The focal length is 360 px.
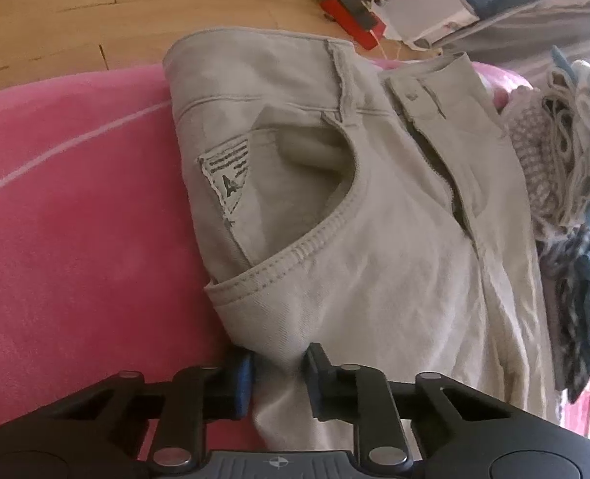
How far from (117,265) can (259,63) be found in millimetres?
104

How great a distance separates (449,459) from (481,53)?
1764 millimetres

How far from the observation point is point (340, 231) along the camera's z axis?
0.499 feet

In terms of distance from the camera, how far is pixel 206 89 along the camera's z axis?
0.129 m

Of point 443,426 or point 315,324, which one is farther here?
point 315,324

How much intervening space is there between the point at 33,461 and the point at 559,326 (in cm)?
60.0

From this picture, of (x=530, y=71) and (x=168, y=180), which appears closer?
(x=168, y=180)

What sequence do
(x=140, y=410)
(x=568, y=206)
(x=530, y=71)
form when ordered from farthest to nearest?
(x=530, y=71), (x=568, y=206), (x=140, y=410)

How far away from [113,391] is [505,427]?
0.309 ft

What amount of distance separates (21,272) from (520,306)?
0.380 meters

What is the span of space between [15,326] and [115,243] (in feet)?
0.160

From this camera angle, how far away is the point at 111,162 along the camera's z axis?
0.130m

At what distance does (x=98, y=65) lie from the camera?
22.80 inches

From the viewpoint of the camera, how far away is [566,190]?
0.368m

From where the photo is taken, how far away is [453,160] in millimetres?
269

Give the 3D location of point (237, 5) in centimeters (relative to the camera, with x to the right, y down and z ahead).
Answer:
(-14.6, -64.0, 84.1)

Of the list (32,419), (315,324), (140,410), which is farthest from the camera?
(315,324)

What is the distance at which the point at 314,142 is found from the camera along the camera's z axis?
0.164m

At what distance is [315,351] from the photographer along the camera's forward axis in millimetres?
123

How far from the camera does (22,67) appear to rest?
1.572ft

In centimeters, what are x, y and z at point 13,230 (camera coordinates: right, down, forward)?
(-9.8, -0.5, 10.1)

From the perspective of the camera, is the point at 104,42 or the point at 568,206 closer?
the point at 568,206

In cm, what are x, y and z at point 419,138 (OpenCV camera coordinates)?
(9.5, -7.8, 26.2)
